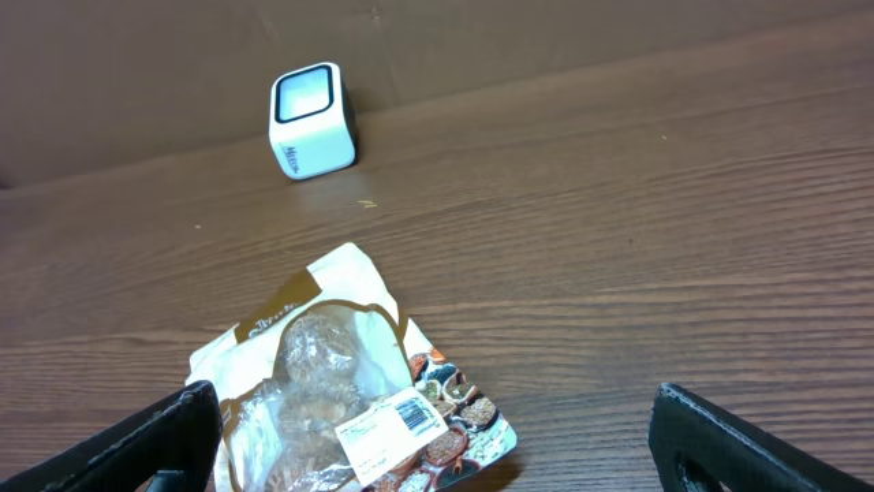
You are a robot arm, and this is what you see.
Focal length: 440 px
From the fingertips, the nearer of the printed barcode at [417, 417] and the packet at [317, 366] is the printed barcode.
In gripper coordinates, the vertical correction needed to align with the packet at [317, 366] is 11.0 cm down.
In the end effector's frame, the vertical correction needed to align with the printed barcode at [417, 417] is 10.2 cm down.
